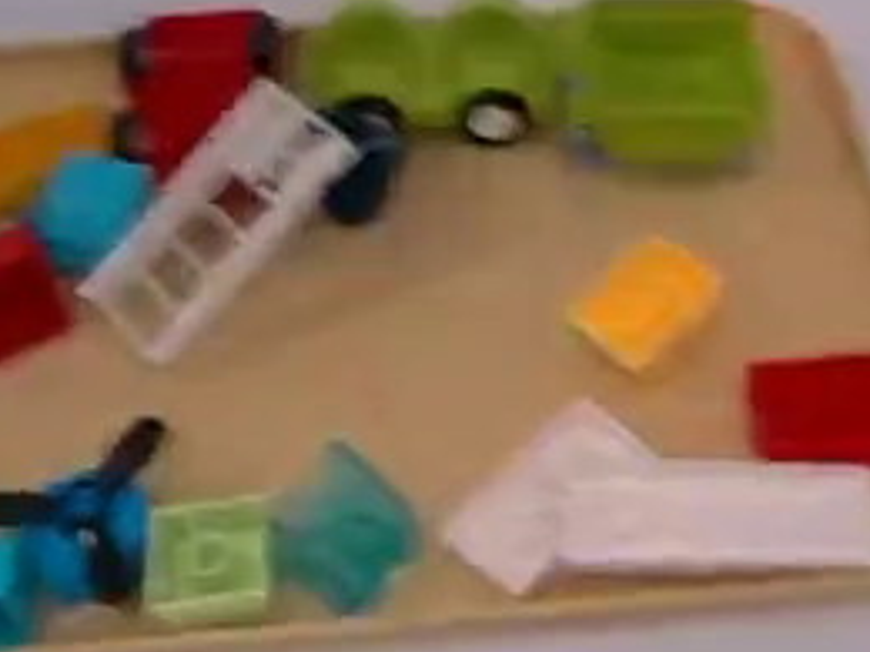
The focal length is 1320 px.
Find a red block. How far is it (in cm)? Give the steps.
Location: (854, 409)
Opposite edges: (856, 352), (856, 466)
Size in pixels = 466 − 352 = 114 px
Physical size ≈ 3.6 cm
Depth = focal length × physical size ÷ size in pixels = 1320 × 3.6 ÷ 114 = 41.7 cm
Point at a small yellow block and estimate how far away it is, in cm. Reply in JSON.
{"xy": [650, 302], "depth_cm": 43.9}
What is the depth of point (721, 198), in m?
0.497
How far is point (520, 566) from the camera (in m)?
0.382
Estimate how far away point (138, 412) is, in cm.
42.9
